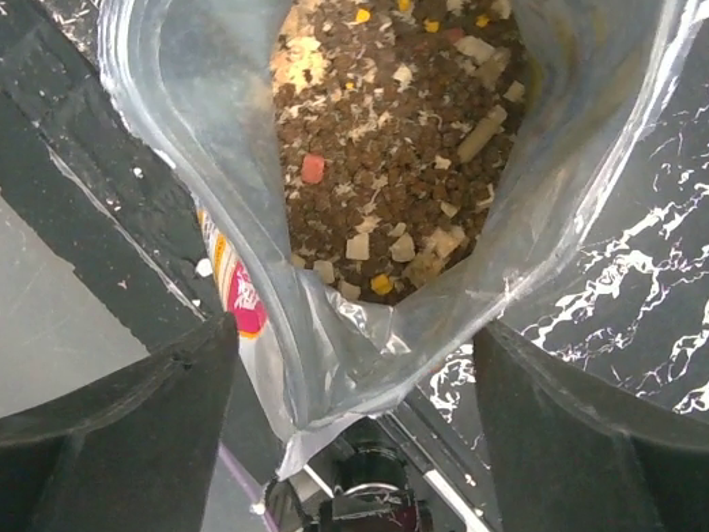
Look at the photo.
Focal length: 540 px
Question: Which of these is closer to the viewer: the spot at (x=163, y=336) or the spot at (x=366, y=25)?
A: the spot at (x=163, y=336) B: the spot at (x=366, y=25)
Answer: B

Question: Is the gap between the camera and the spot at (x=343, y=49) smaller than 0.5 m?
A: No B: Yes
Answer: B

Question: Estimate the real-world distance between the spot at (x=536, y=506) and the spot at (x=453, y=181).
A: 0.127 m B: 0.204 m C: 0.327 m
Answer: C

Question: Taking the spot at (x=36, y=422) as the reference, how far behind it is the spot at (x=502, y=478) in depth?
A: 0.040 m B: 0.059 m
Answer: A

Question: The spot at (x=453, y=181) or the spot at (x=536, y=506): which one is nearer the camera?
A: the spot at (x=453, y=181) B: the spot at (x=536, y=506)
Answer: B

